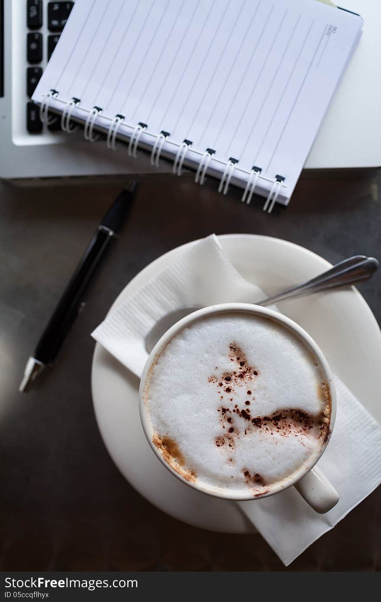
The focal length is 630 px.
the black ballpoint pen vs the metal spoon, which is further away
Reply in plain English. It's the black ballpoint pen.
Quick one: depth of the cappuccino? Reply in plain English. Its depth is about 28.9 centimetres.
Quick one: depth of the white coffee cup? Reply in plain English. Estimated at 28.3 centimetres.
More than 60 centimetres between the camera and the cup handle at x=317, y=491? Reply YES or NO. NO
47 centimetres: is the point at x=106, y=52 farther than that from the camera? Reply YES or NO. NO
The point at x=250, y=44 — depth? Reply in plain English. That's 35.9 centimetres.
